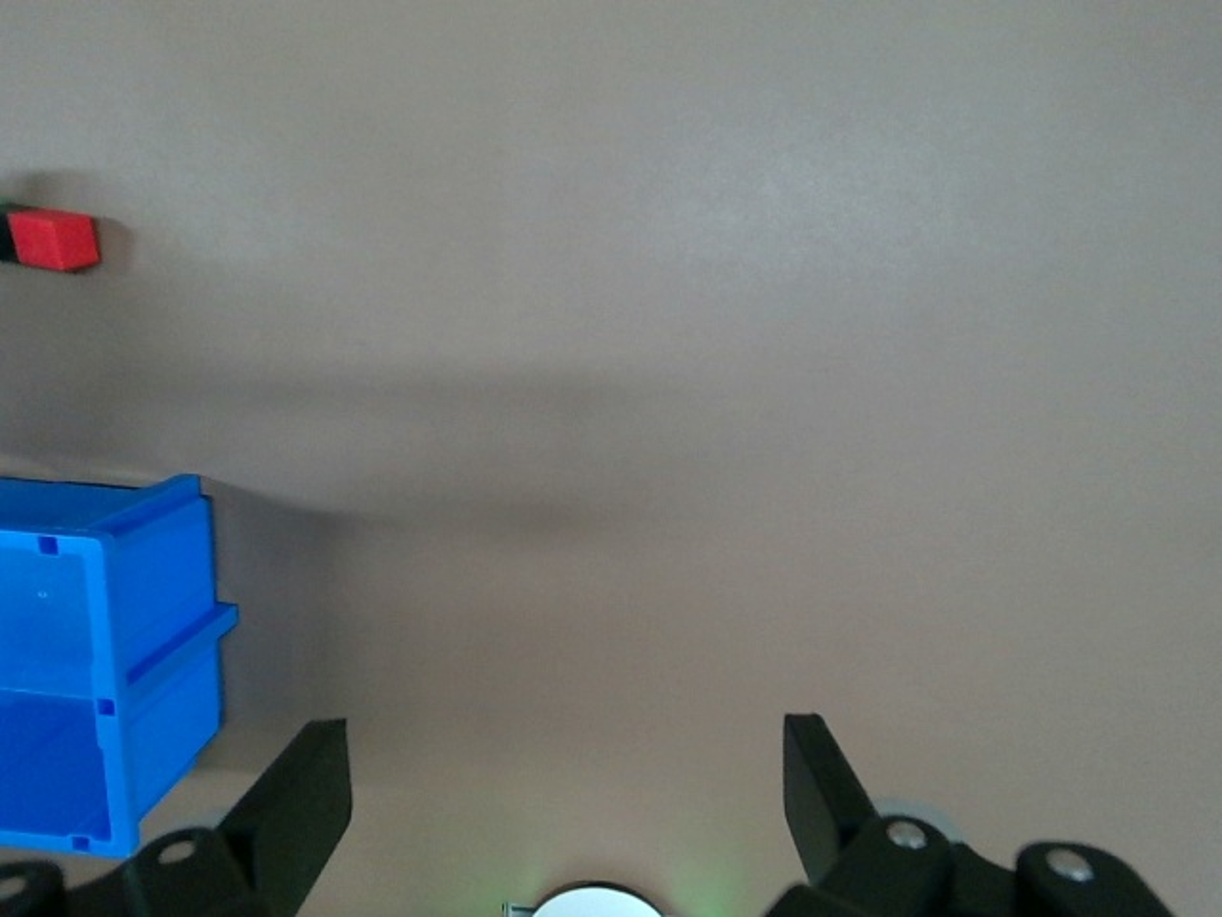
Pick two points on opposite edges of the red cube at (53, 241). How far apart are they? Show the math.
True size ~ 4.1 cm
Edge pixels: (53, 211), (53, 268)
Size in the image = 268 - 211 = 57 px
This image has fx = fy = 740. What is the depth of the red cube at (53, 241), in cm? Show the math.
Depth = focal length * true size / size in the image = 740 * 4.1 / 57 = 53.2 cm
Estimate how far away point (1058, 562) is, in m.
0.578
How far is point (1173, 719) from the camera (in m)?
0.602
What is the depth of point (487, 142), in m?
0.536
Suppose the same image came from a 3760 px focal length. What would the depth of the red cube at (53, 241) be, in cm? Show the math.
Depth = focal length * true size / size in the image = 3760 * 4.1 / 57 = 270.5 cm
